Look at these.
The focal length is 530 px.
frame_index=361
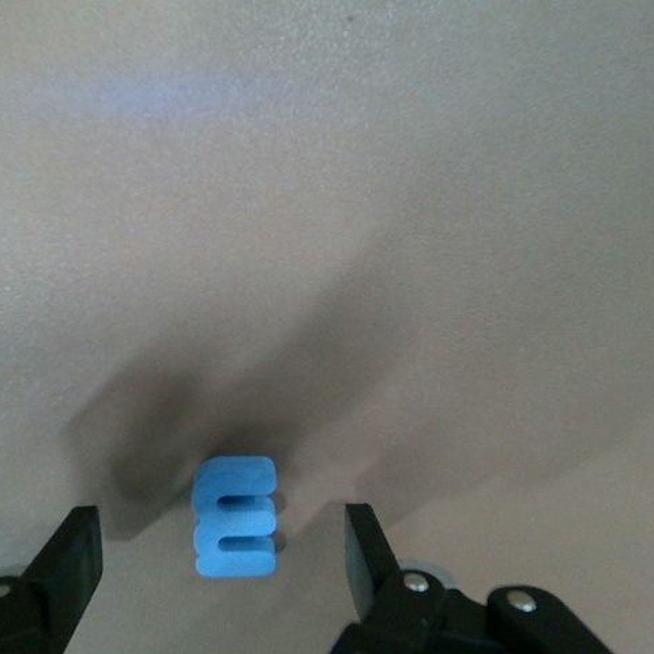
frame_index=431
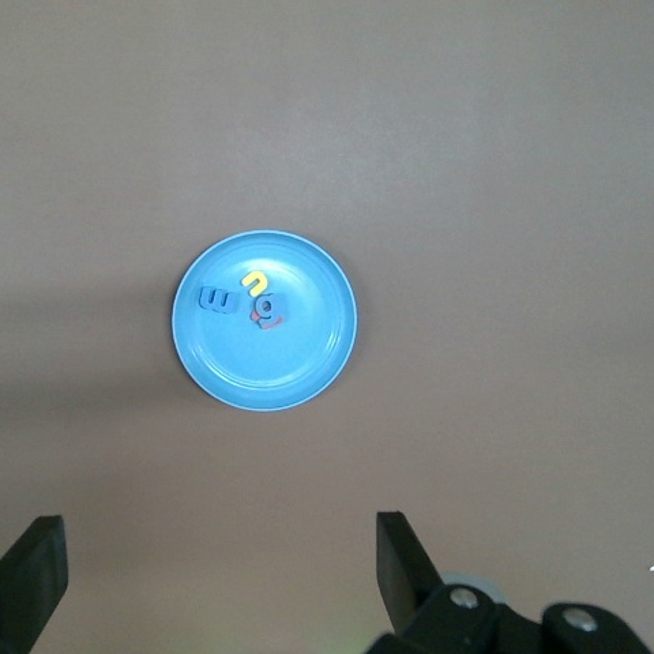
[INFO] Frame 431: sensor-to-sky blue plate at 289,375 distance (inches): 23
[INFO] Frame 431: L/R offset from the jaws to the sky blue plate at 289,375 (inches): right 2
